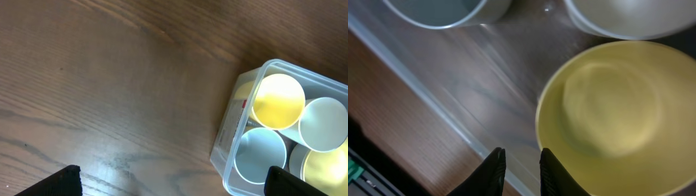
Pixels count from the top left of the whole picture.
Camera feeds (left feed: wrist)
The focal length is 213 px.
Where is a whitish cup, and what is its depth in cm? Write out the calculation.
Position in the image: (323, 122)
Endpoints: (303, 145), (341, 104)
Size in the image = sqrt((341 - 303)^2 + (145 - 104)^2) = 56 px
True size ≈ 8.1 cm
Depth = focal length * true size / size in the image = 213 * 8.1 / 56 = 30.8 cm
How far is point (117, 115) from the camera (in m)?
0.344
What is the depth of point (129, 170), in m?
0.351
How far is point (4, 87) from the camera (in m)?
0.319
